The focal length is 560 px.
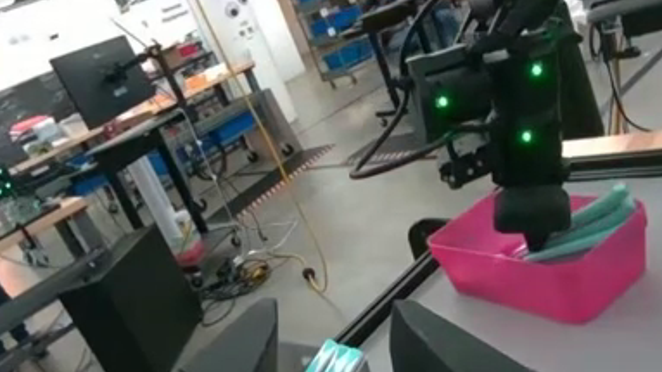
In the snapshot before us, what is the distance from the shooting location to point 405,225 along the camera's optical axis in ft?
9.912

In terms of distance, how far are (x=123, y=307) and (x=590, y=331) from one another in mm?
2172

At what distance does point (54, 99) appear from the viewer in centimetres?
478.0

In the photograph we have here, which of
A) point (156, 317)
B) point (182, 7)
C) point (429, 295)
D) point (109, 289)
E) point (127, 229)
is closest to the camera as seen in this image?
point (429, 295)

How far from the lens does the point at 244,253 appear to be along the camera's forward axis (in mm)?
3465

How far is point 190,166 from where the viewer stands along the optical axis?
4.105 meters

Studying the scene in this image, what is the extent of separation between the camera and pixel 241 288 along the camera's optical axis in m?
3.044

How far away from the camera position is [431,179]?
3.498 m

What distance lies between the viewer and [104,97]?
10.315 ft

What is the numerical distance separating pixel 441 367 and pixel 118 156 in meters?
3.453

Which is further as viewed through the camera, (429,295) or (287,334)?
(287,334)

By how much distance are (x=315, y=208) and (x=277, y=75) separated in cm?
217.4

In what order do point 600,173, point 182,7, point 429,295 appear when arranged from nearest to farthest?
point 429,295 → point 600,173 → point 182,7

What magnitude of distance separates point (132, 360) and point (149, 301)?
10.87 inches

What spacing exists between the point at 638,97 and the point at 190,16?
3893 mm

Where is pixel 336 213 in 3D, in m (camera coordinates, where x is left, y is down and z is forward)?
(-0.026, 0.179, 3.570)

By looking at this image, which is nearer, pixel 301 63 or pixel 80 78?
pixel 80 78

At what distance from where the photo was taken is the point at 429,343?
8.5 centimetres

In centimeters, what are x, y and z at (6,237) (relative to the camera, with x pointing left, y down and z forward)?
(148.9, 23.5, 243.3)

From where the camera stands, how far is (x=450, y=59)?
1.625 ft

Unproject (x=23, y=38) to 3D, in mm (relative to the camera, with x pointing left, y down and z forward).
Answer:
(2639, -1262, 4670)

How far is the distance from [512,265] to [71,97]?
9.532 ft

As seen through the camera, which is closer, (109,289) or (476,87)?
(476,87)
